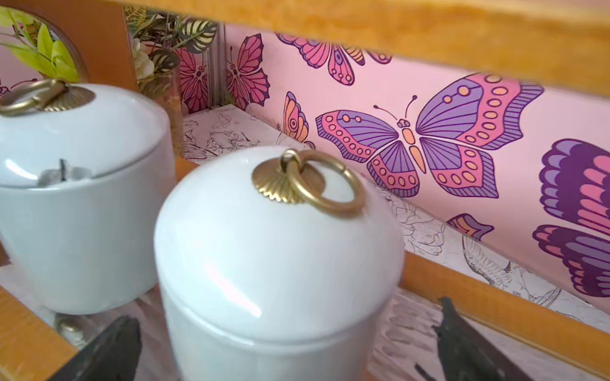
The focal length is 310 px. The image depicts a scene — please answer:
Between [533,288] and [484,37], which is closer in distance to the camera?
[484,37]

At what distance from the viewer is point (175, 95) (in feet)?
1.370

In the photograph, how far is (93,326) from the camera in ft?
0.463

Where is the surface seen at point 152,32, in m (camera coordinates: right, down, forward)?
(-0.218, -0.210, 0.408)

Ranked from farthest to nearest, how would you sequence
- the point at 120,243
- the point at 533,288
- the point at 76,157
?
the point at 533,288, the point at 120,243, the point at 76,157

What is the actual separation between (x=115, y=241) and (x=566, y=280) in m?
0.512

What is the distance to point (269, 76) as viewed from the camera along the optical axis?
617 mm

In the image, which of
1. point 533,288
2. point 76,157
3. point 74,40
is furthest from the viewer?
point 533,288

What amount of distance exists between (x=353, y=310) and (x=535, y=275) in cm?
43.5

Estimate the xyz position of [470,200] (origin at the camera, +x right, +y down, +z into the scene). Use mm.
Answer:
(235, 11, 460)

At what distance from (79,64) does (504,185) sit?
0.477 meters

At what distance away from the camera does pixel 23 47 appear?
0.321 meters

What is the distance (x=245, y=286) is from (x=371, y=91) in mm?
466

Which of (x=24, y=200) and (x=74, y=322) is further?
(x=74, y=322)

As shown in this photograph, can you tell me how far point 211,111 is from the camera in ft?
2.140

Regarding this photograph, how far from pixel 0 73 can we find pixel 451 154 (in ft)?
2.257

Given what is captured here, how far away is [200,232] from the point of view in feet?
0.269

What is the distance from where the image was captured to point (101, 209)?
4.42 inches

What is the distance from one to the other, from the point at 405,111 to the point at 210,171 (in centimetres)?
42.9

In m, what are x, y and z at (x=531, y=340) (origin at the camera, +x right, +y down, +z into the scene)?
(0.110, 0.068, 0.166)

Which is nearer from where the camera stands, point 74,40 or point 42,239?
point 42,239

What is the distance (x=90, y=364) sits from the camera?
0.074 meters

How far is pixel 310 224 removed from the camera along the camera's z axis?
0.271 ft
